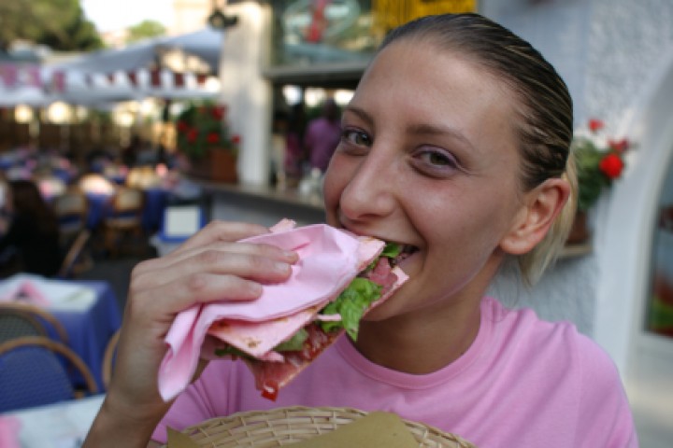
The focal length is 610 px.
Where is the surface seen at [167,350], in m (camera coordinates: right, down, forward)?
(-0.26, 0.19, 0.93)

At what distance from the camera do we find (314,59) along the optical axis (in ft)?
21.2

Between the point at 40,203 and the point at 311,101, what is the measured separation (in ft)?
16.9

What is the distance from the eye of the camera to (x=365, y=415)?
1.15 m

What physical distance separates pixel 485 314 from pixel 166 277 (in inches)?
30.7

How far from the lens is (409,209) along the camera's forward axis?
3.58 ft

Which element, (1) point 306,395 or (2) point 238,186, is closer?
(1) point 306,395

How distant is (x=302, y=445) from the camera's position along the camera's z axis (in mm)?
1093

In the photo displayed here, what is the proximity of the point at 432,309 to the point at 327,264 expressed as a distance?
38 centimetres

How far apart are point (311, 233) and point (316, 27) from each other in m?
5.72

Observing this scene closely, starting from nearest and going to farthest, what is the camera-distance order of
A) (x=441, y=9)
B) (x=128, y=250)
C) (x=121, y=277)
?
(x=441, y=9)
(x=121, y=277)
(x=128, y=250)

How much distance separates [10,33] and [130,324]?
1397 inches

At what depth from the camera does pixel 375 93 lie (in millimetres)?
1139

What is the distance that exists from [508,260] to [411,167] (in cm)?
55

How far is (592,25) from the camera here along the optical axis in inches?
143

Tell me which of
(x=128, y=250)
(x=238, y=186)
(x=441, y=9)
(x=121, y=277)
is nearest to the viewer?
(x=441, y=9)

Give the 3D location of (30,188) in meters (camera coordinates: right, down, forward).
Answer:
(-3.14, -0.37, 6.22)

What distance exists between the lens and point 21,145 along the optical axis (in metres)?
20.3

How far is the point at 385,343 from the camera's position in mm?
1281

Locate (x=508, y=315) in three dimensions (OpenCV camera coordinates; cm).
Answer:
(41, 22, 144)

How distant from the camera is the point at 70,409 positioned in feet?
8.54

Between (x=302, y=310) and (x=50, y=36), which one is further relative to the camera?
(x=50, y=36)

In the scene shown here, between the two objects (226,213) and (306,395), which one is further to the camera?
(226,213)
